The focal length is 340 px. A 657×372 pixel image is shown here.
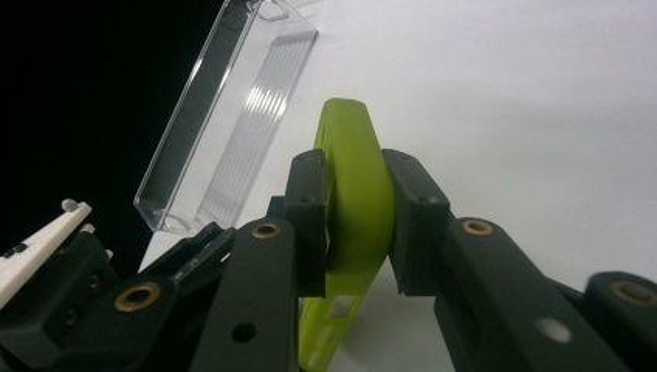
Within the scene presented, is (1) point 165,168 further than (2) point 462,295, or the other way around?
(1) point 165,168

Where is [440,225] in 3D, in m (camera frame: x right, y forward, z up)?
(0.026, 0.077, -0.009)

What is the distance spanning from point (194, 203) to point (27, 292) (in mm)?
266

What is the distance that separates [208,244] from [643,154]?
0.700 feet

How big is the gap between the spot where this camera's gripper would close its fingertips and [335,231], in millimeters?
25

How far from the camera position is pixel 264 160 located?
355mm

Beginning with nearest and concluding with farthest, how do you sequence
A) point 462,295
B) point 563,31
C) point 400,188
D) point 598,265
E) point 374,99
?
point 462,295 < point 400,188 < point 598,265 < point 563,31 < point 374,99

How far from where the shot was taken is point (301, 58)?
1.205ft

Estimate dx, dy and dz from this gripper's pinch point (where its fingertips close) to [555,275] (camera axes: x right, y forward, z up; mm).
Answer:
(94, 38, -34)

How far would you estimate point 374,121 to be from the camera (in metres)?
0.263

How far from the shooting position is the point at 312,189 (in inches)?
3.32

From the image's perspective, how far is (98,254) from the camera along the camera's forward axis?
0.165m

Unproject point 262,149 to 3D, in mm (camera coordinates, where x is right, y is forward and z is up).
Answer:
(-70, 362, 39)

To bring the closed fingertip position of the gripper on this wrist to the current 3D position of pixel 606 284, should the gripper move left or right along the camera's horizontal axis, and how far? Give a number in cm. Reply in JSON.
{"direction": "right", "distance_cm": 3.9}

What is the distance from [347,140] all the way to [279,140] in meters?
0.247

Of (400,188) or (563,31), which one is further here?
(563,31)

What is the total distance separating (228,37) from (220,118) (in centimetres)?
9.4

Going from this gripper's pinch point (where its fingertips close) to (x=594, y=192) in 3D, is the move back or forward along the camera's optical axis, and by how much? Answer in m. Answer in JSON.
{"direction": "forward", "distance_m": 0.038}

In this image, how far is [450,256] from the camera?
7.0 centimetres

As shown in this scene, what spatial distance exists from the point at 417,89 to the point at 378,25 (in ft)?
0.309

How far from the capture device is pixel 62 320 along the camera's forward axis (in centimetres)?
14.2

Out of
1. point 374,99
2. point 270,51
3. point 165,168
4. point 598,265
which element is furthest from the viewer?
point 270,51

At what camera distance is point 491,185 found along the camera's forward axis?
0.602ft

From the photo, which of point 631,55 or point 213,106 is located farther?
point 213,106

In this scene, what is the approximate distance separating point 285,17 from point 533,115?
279mm

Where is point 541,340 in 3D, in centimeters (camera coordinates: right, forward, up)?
(2.9, 4.5, -2.1)

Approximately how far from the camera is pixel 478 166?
19.3cm
